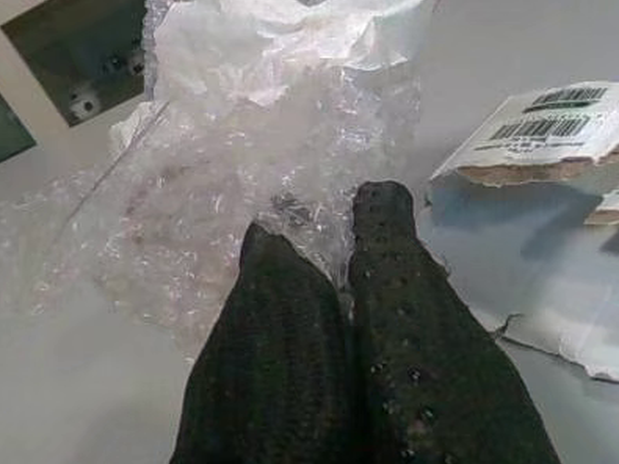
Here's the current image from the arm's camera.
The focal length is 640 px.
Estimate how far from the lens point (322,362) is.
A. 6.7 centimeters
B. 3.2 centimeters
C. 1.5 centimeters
A
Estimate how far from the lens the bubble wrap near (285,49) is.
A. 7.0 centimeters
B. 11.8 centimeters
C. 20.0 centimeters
B
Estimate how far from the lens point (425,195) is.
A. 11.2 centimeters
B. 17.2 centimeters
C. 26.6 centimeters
C
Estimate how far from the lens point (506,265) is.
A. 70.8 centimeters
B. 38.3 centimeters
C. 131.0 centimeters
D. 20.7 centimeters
D
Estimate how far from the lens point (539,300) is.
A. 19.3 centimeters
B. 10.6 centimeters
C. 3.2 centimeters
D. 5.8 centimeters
A
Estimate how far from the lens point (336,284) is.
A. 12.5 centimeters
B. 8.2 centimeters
B
